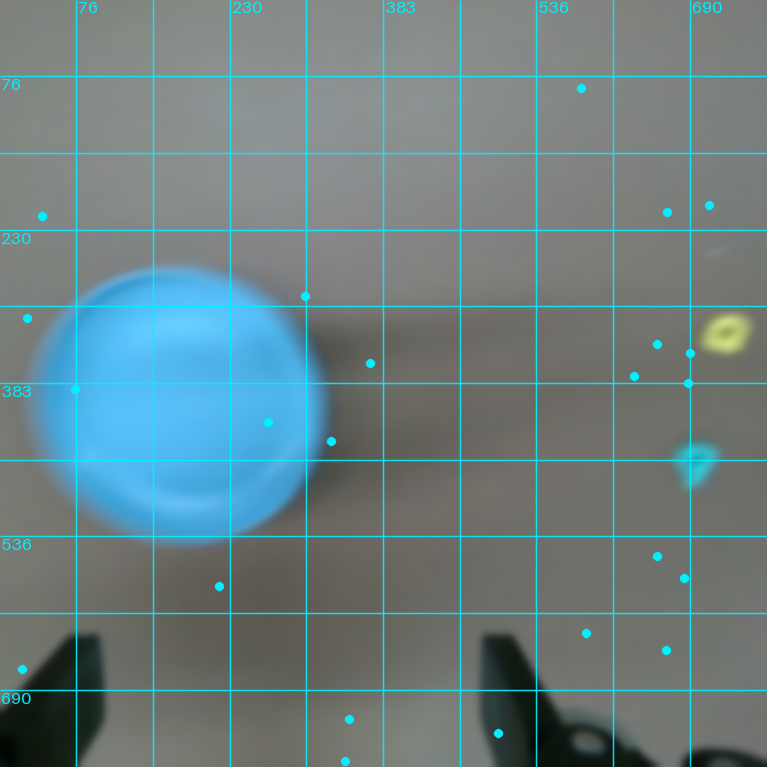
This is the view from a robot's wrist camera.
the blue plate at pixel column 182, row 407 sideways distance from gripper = 9.9 centimetres to the left.
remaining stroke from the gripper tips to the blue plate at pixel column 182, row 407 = 30.2 centimetres.
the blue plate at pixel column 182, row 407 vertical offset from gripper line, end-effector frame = 3.5 centimetres up.
